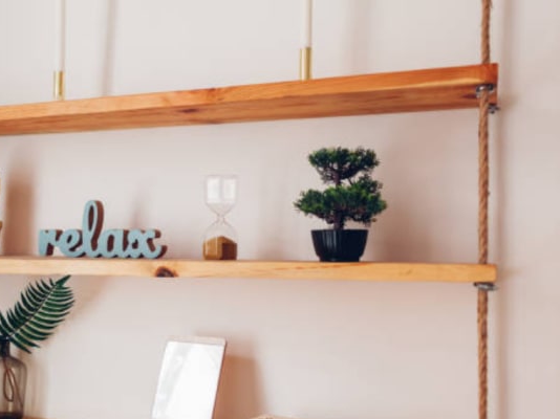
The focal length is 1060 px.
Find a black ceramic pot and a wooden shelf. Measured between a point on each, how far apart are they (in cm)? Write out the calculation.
Black ceramic pot: at (340, 244), depth ≈ 175.0 cm
Wooden shelf: at (209, 268), depth ≈ 180.7 cm
Gap across the image ≈ 21.8 cm
Depth gap = 180.7 - 175.0 = 5.7 cm
Distance = √(gap across the image² + depth gap²) = √(21.8² + 5.7²) = 22.5 cm
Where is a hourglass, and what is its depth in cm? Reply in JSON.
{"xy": [220, 226], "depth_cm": 187.9}
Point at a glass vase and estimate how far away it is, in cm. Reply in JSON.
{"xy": [0, 387], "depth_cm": 210.3}
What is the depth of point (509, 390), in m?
1.794
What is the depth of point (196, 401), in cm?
190.8
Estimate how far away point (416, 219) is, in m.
1.856
